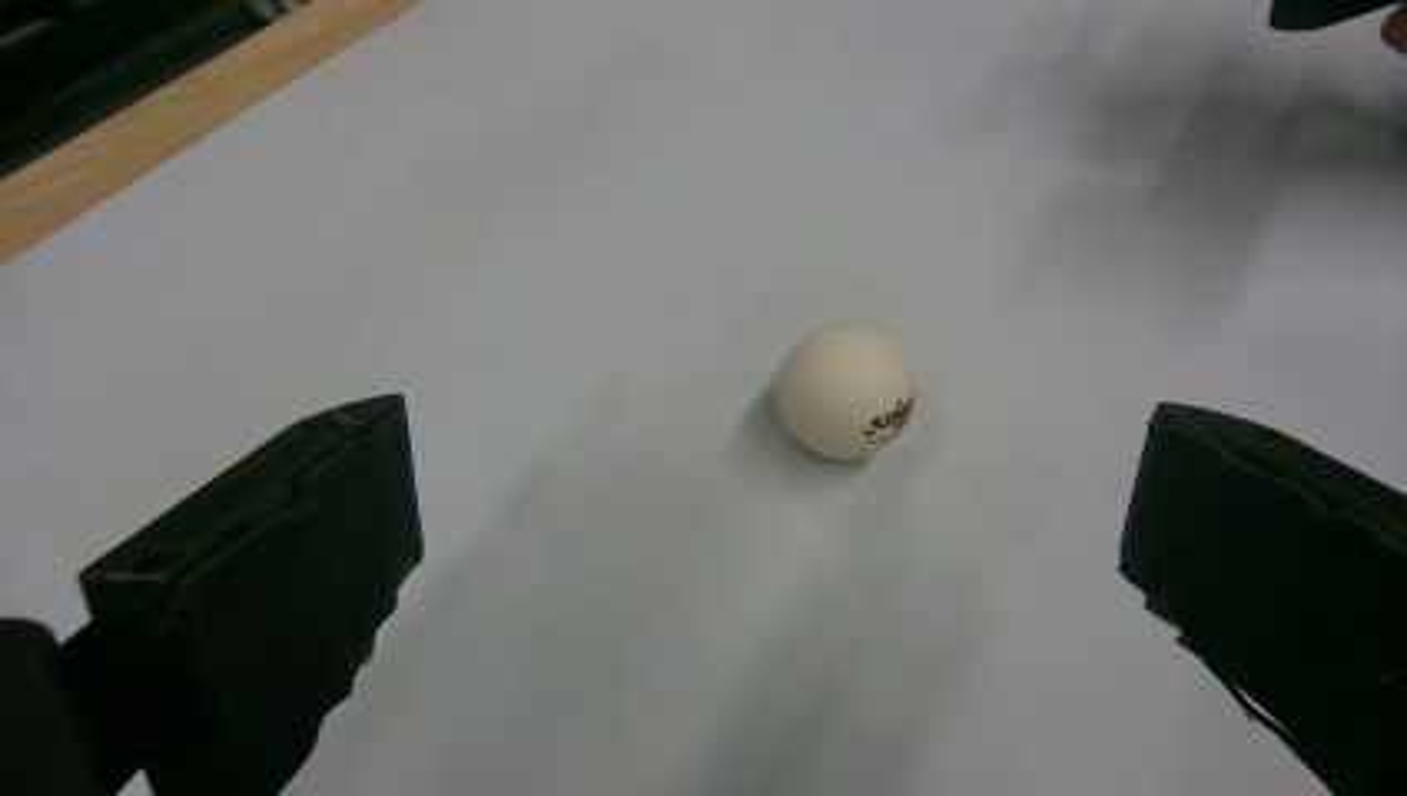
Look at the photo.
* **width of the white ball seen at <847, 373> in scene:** 4 centimeters
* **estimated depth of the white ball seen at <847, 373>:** 20 centimeters
